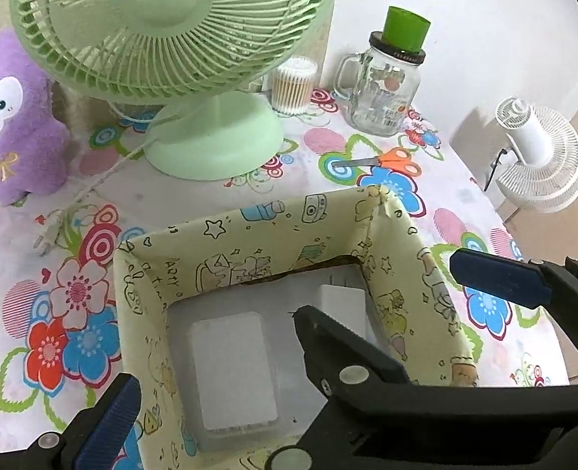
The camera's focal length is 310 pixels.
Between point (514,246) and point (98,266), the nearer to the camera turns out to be point (98,266).
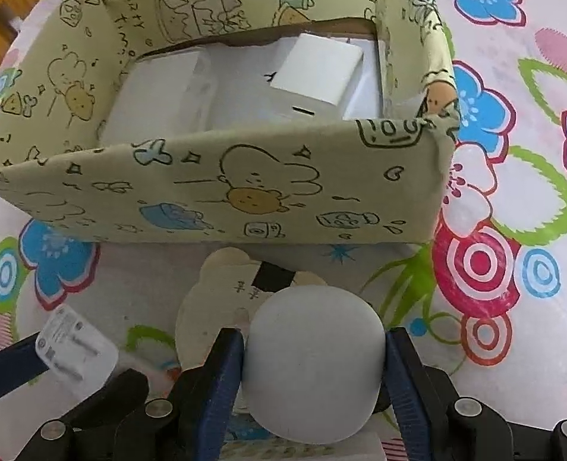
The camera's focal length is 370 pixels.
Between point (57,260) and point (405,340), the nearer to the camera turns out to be point (405,340).
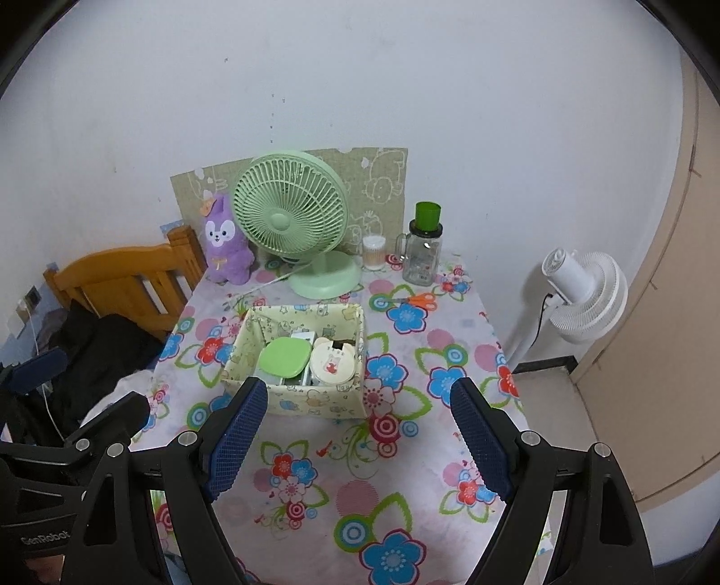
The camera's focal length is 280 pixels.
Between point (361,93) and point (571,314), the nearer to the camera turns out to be point (361,93).
